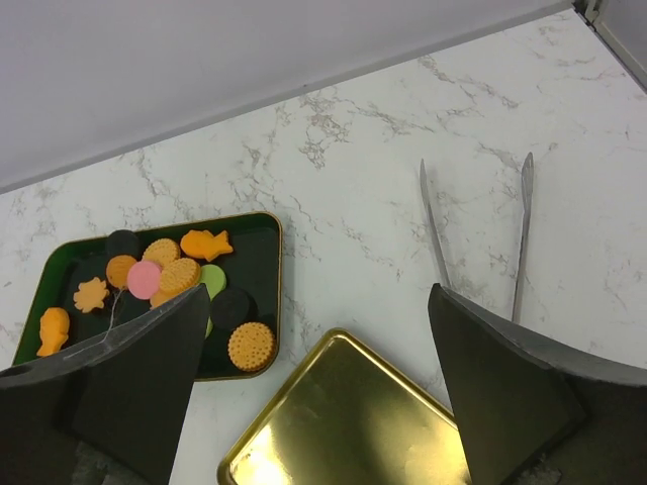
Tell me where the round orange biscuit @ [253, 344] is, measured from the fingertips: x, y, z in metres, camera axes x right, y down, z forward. [-0.065, 0.078, 0.239]
